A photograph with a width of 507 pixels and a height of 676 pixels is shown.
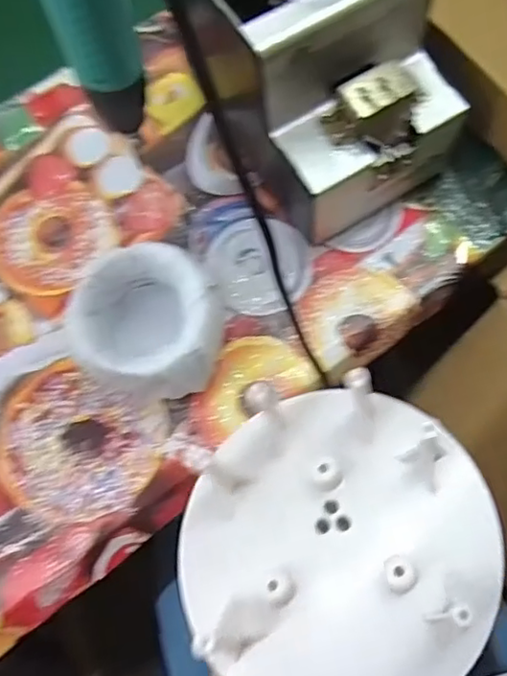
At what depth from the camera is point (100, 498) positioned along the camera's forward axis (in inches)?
16.10

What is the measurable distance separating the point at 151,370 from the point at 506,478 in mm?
355

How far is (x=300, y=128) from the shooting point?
0.39 m

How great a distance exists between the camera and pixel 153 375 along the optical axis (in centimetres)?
37.3

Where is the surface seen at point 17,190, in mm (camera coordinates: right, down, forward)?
(-182, -116, 494)

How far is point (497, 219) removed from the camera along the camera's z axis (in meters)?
0.44

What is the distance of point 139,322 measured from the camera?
1.409 ft

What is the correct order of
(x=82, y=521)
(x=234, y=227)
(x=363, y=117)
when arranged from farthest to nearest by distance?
(x=234, y=227)
(x=82, y=521)
(x=363, y=117)

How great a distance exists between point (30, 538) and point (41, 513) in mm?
16

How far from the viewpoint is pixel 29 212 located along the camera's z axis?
483 mm

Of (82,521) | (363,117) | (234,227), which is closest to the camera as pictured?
(363,117)

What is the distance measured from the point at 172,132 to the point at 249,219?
100 millimetres

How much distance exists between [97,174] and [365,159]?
221 mm

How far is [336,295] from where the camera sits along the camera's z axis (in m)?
0.43

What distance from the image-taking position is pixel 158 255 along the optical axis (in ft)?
1.29

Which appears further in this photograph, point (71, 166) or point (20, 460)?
point (71, 166)

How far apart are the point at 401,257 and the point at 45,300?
0.26 metres

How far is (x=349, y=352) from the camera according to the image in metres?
0.42

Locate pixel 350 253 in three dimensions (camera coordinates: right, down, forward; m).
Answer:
(0.073, -0.063, 0.448)

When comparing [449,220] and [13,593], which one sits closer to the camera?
[13,593]

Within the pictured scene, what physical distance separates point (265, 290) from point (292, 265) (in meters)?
0.03

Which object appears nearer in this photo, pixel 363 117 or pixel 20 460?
pixel 363 117

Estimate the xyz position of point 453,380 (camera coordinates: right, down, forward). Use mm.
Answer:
(191, 40, 566)
